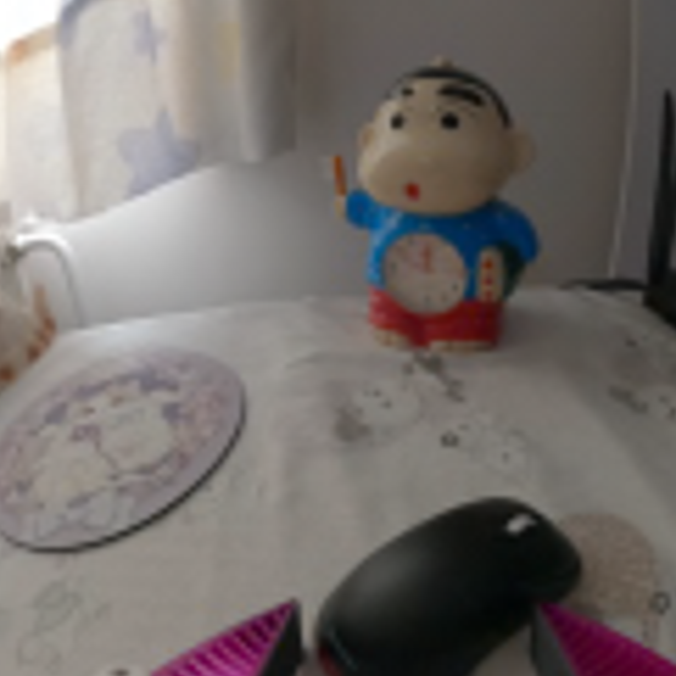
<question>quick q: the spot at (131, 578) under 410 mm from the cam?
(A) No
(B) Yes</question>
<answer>B</answer>
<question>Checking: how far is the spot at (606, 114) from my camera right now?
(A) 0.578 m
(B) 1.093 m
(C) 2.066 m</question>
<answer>A</answer>
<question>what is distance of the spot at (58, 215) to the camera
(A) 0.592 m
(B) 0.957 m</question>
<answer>A</answer>
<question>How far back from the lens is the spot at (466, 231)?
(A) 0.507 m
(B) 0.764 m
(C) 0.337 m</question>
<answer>C</answer>
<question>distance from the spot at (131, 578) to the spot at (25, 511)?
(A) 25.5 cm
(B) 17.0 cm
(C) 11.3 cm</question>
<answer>C</answer>
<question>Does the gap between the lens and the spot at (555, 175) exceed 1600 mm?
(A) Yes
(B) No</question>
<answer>B</answer>
